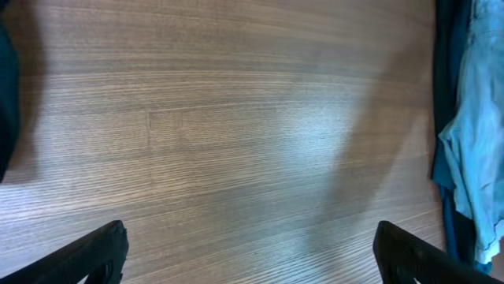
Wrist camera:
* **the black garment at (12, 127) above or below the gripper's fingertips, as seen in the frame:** above
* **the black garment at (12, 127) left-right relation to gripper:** left
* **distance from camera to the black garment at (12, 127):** 21.9cm
